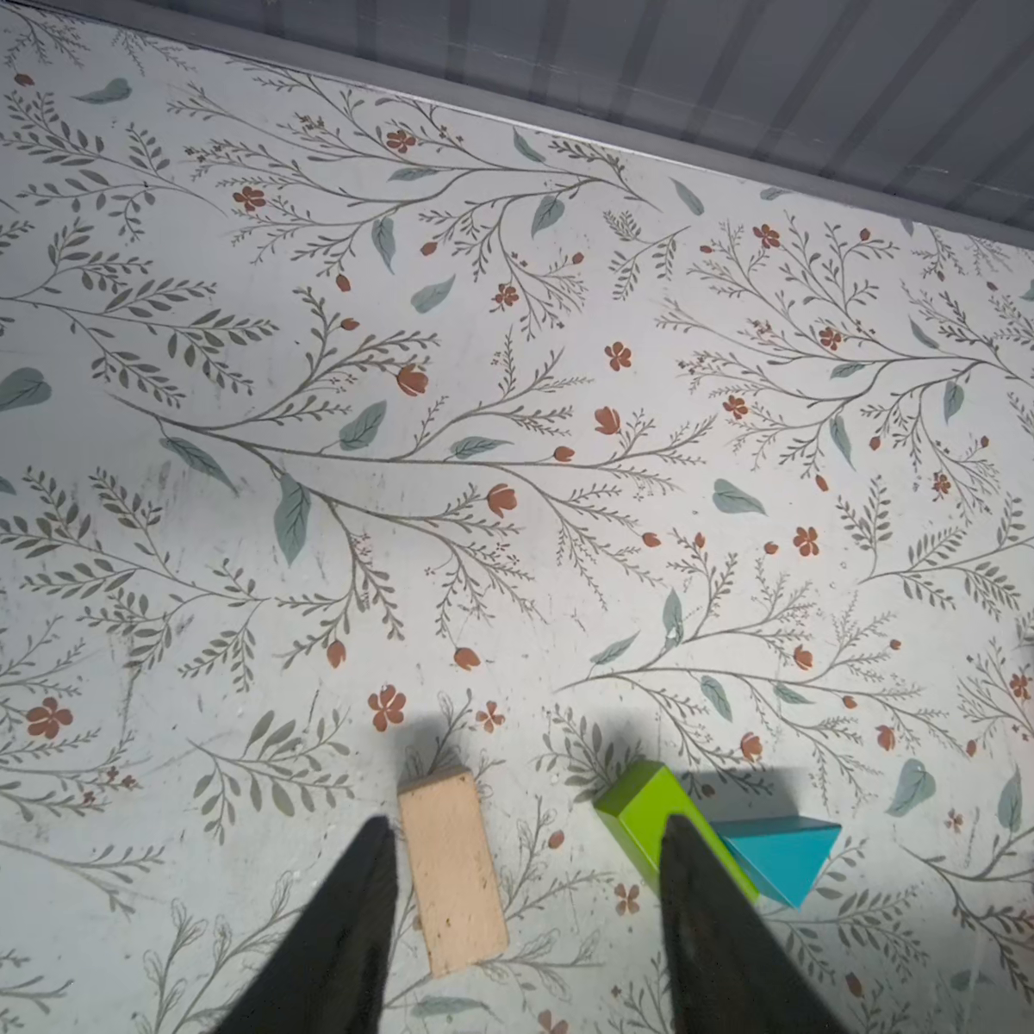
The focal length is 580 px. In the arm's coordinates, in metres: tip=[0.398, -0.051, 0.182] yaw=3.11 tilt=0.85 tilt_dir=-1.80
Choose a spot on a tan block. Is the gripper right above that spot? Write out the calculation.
Tan block: at (453, 873)
Spot straight below the gripper: (446, 789)
Offset right in the image: about 0.004 m
Offset up in the image: about -0.026 m
Image right, in the arm's axes = (cos(yaw), sin(yaw)) = (cos(3.11), sin(3.11)) = (-1.000, 0.032)
Image up, in the arm's axes = (-sin(yaw), cos(yaw)) = (-0.032, -1.000)
Move = offset right * image right + offset up * image up = 0.004 * (-1.000, 0.032) + (-0.026) * (-0.032, -1.000) = (-0.003, 0.026) m
New position = tip + move = (0.398, -0.051) + (-0.003, 0.026) = (0.395, -0.025) m
Length of the move = sqrt((-0.003)^2 + 0.026^2) = 0.026 m
Lined up (within 0.02 m)? 0.026 >= 0.02, so no
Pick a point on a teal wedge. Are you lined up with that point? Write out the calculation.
Teal wedge: at (780, 854)
Spot straight below the gripper: (446, 789)
Offset right in the image: about 0.137 m
Offset up in the image: about -0.026 m
Image right, in the arm's axes = (cos(yaw), sin(yaw)) = (cos(3.11), sin(3.11)) = (-1.000, 0.032)
Image up, in the arm's axes = (-sin(yaw), cos(yaw)) = (-0.032, -1.000)
Move = offset right * image right + offset up * image up = 0.137 * (-1.000, 0.032) + (-0.026) * (-0.032, -1.000) = (-0.136, 0.030) m
New position = tip + move = (0.398, -0.051) + (-0.136, 0.030) = (0.262, -0.021) m
Length of the move = sqrt((-0.136)^2 + 0.030^2) = 0.139 m
Lined up (within 0.02 m)? 0.139 >= 0.02, so no
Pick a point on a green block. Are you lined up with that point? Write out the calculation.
Green block: at (644, 806)
Spot straight below the gripper: (446, 789)
Offset right in the image: about 0.078 m
Offset up in the image: about -0.007 m
Image right, in the arm's axes = (cos(yaw), sin(yaw)) = (cos(3.11), sin(3.11)) = (-1.000, 0.032)
Image up, in the arm's axes = (-sin(yaw), cos(yaw)) = (-0.032, -1.000)
Move = offset right * image right + offset up * image up = 0.078 * (-1.000, 0.032) + (-0.007) * (-0.032, -1.000) = (-0.078, 0.009) m
New position = tip + move = (0.398, -0.051) + (-0.078, 0.009) = (0.320, -0.042) m
Length of the move = sqrt((-0.078)^2 + 0.009^2) = 0.079 m
Lined up (within 0.02 m)? 0.079 >= 0.02, so no
